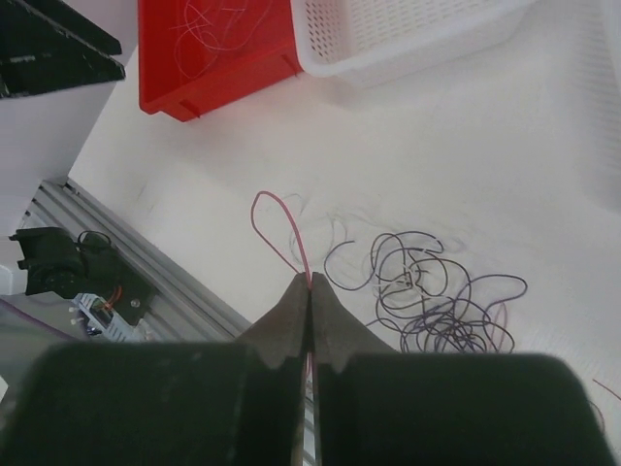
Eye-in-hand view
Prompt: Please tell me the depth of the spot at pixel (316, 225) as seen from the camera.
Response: It's about 0.491 m away.

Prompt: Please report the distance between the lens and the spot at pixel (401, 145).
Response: About 0.466 m from the camera.

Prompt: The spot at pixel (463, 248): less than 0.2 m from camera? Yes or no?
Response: no

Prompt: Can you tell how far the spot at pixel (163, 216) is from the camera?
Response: Close to 0.606 m.

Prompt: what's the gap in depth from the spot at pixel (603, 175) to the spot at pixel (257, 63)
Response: The gap is 0.117 m.

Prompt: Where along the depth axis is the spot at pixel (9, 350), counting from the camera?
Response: Its depth is about 0.699 m.

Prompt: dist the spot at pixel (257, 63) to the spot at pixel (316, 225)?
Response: approx 0.225 m

